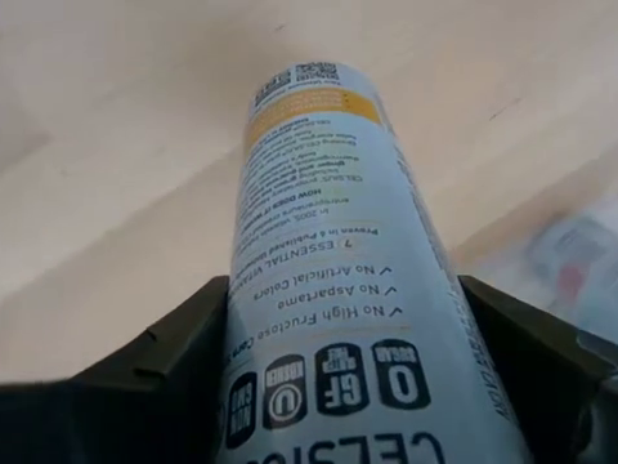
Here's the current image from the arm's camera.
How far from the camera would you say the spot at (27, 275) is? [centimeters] 19.0 cm or so.
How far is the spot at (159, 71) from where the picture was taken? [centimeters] About 16.7 cm from the camera.
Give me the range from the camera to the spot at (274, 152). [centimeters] It's about 11.4 cm away.
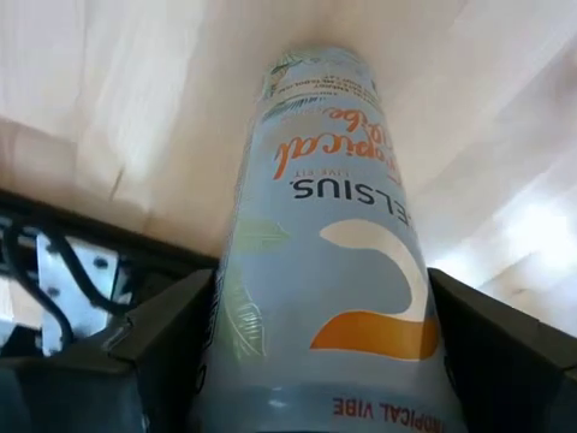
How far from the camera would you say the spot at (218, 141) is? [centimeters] 20.4 cm or so.
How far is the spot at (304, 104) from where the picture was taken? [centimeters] About 11.9 cm from the camera.
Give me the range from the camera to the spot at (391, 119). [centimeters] It's about 19.3 cm away.
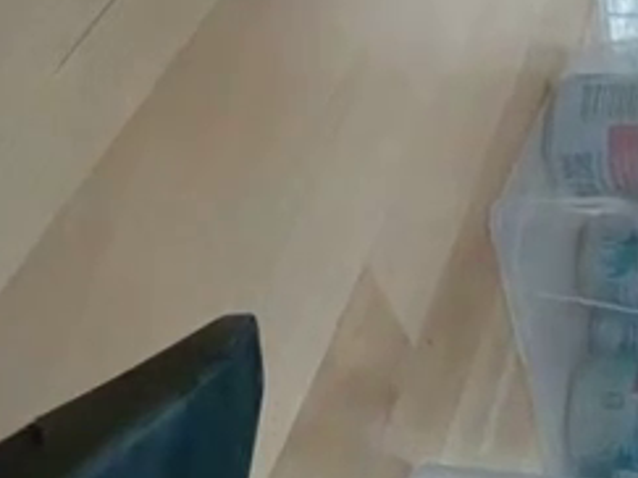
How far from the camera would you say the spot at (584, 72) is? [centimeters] 37.0 cm or so.
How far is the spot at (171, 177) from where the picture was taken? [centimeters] About 17.5 cm from the camera.
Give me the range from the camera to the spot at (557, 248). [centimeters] It's about 34.9 cm away.
